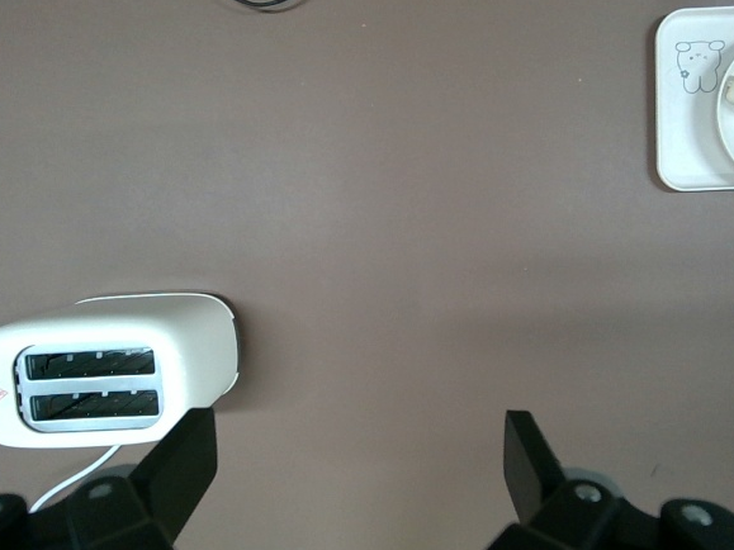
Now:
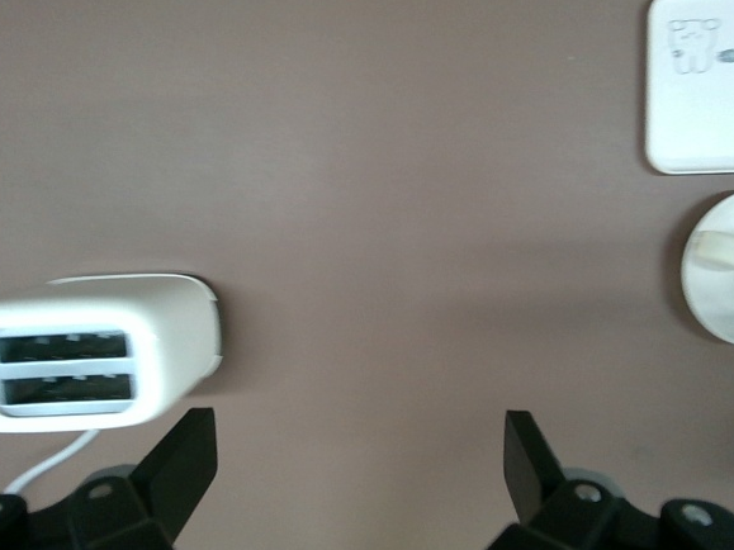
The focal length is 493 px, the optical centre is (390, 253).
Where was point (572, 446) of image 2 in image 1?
[588, 463]
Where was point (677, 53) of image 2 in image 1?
[684, 74]
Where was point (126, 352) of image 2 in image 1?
[150, 369]
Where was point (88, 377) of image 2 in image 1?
[114, 393]
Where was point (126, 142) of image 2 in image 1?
[150, 166]
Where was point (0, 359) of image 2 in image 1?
[30, 376]
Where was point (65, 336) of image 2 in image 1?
[92, 353]
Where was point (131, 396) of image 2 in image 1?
[154, 411]
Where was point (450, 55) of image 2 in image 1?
[462, 78]
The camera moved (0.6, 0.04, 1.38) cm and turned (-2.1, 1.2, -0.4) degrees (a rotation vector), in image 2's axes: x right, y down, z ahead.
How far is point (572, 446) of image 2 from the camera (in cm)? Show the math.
Match in image 1: (588, 463)
Lens distortion: small
Without the rotation = (588, 463) rotated by (2.1, -1.2, 0.4) degrees = (572, 442)
Shift in y = 442 - 446 = -4 px, too small to triangulate
Estimated depth: about 63.9 cm
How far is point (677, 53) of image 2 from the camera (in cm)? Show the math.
Match in image 1: (684, 74)
Lens distortion: small
Without the rotation = (684, 74) rotated by (2.1, -1.2, 0.4) degrees = (675, 58)
Shift in y = 58 - 53 = 5 px, too small to triangulate
Estimated depth: about 58.9 cm
